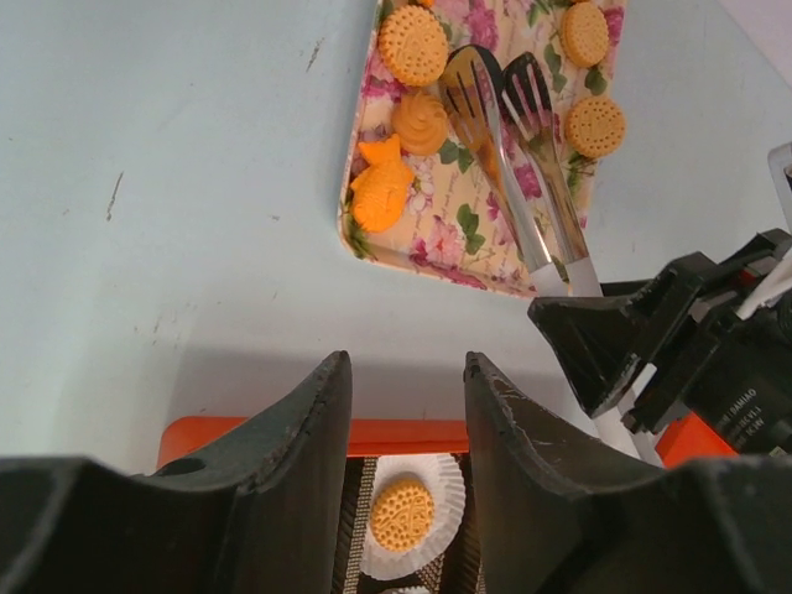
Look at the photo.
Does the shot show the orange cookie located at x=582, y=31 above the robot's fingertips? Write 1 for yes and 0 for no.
1.
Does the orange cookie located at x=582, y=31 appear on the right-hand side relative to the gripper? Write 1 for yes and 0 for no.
1
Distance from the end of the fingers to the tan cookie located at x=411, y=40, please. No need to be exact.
10 inches.
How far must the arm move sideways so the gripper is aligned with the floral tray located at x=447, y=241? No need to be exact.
Right: 1 inch.
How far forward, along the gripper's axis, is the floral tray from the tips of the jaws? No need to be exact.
7 inches.
